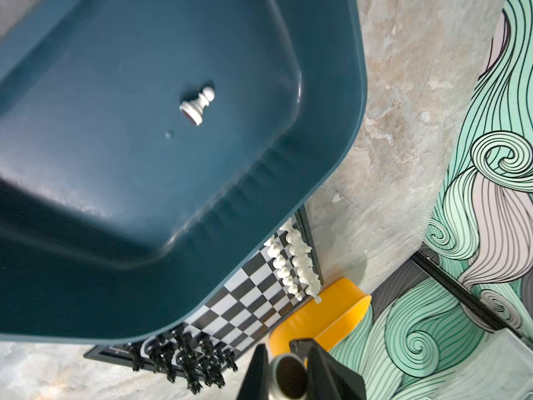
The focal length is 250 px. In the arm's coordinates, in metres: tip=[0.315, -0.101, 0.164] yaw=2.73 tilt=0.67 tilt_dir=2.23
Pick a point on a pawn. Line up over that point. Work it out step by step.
Pawn: at (199, 106)
Going straight down, the gripper lands at: (281, 358)
Offset right in the image: about 0.034 m (as if seen from straight overhead; perspective puts the point's pixel left of the landing spot)
Offset up in the image: about 0.032 m
Image right, in the arm's axes = (cos(yaw), sin(yaw)) = (cos(2.73), sin(2.73)) = (-0.916, 0.400)
Image up, in the arm's axes = (-sin(yaw), cos(yaw)) = (-0.400, -0.916)
Move = offset right * image right + offset up * image up = 0.034 * (-0.916, 0.400) + 0.032 * (-0.400, -0.916) = (-0.044, -0.016) m
Goal = tip + move = (0.315, -0.101) + (-0.044, -0.016) = (0.271, -0.117) m
Length of the move = sqrt((-0.044)^2 + (-0.016)^2) = 0.047 m
Already lined up (within 0.02 m)? 0.047 >= 0.02, so no
